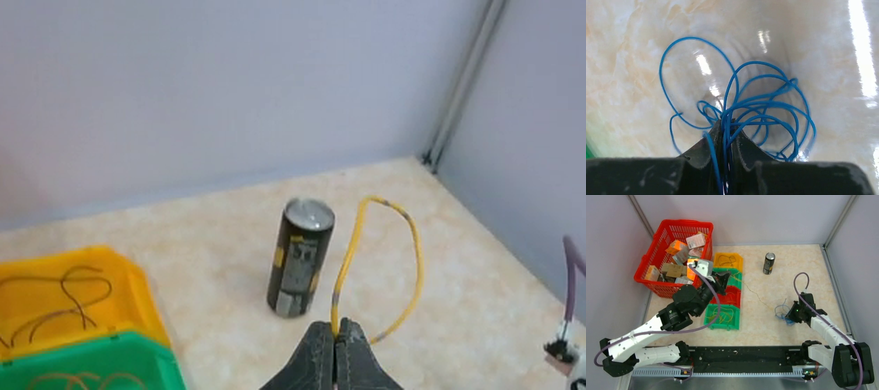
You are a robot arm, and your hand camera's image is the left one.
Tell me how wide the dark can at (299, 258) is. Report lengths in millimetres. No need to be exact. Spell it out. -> fifty-six millimetres
